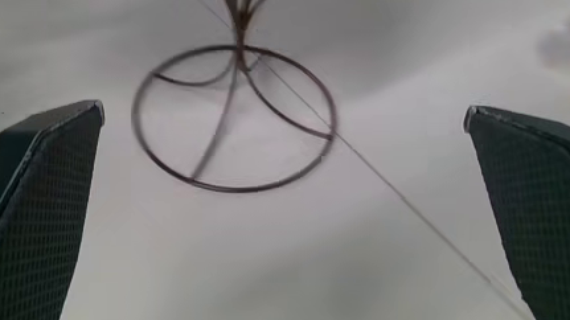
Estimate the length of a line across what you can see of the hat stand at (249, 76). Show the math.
Actual size ≈ 13.2 cm
Edges: (161, 64), (327, 88)
Apparent size = sqrt((327 - 161)^2 + (88 - 64)^2) = 168 px
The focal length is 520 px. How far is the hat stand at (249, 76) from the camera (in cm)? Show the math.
Distance from the camera = focal length * actual size / apparent size = 520 * 13.2 / 168 = 40.9 cm
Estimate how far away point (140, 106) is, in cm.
38.9
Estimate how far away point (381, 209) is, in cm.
32.7
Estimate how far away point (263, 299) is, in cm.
28.2
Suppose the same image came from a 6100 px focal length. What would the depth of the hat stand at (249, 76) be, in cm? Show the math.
Distance from the camera = focal length * actual size / apparent size = 6100 * 13.2 / 168 = 479.3 cm
